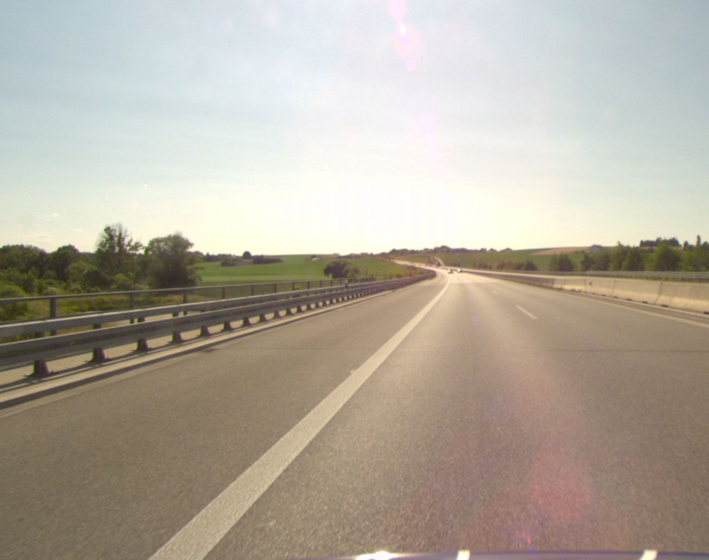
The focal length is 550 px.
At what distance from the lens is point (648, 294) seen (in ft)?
62.1

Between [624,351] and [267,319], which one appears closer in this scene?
[624,351]

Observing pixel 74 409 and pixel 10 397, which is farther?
pixel 10 397

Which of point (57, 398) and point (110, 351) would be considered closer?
point (57, 398)

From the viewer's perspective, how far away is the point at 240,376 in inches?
382

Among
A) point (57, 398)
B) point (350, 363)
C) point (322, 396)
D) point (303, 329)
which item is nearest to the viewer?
point (322, 396)

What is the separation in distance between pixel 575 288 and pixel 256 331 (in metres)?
22.4

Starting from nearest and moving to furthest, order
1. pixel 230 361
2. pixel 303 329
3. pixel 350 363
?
pixel 350 363
pixel 230 361
pixel 303 329

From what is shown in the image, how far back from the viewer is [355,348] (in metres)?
12.4

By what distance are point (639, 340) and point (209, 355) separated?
9.23 metres

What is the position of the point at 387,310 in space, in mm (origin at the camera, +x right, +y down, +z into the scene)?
(1540, 1291, 23362)

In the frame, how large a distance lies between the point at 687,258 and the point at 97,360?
6311cm

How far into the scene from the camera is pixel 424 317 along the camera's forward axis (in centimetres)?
1900

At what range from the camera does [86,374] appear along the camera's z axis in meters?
10.4

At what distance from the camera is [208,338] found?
48.0 feet

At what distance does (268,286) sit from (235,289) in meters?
3.19

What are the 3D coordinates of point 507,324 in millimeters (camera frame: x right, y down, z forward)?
(4546, 1313, 15591)

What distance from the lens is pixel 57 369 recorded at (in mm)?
10829

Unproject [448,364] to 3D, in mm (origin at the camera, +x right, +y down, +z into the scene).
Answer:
(1679, 1473, 9421)

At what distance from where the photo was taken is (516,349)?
1081 centimetres

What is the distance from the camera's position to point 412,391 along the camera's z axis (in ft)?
24.9

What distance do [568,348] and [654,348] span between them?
5.40 ft

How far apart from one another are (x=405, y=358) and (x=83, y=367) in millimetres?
5720
